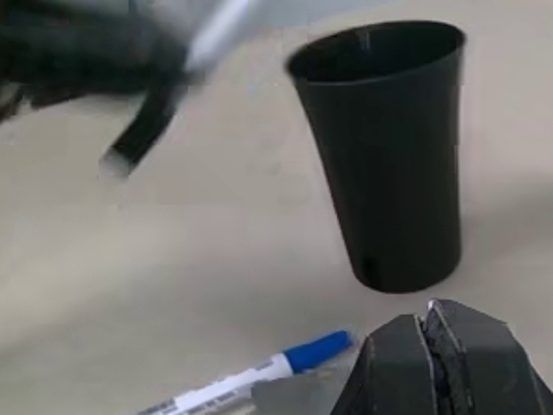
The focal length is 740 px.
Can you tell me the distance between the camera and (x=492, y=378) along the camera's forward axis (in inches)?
2.73

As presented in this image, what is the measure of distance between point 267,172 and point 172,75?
27.7cm

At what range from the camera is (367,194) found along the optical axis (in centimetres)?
34.5

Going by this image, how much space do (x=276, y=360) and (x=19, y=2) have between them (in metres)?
0.176

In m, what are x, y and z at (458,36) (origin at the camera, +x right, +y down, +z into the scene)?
(0.085, -0.079, 0.341)

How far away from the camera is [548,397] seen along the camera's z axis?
0.228ft

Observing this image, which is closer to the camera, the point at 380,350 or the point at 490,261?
the point at 380,350

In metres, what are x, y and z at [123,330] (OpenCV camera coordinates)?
(-0.081, 0.067, 0.403)

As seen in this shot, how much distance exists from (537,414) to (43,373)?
0.358 metres

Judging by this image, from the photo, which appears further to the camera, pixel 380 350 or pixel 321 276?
pixel 321 276

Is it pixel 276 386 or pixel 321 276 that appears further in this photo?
pixel 321 276

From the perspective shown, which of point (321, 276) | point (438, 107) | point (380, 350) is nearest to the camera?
point (380, 350)

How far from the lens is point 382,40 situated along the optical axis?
1.245 feet

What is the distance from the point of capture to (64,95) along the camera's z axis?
0.270 meters

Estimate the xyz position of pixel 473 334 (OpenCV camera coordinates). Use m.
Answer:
(0.022, 0.014, 0.078)

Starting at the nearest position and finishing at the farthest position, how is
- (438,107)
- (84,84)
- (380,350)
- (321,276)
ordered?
(380,350)
(84,84)
(438,107)
(321,276)

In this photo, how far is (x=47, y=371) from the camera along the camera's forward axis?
0.388 metres

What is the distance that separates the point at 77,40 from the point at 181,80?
35 mm

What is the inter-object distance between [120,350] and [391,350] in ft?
1.078

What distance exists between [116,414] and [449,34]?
0.775ft

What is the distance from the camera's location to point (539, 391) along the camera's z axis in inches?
2.70

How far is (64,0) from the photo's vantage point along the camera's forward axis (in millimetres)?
263

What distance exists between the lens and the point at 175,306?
1.347 ft
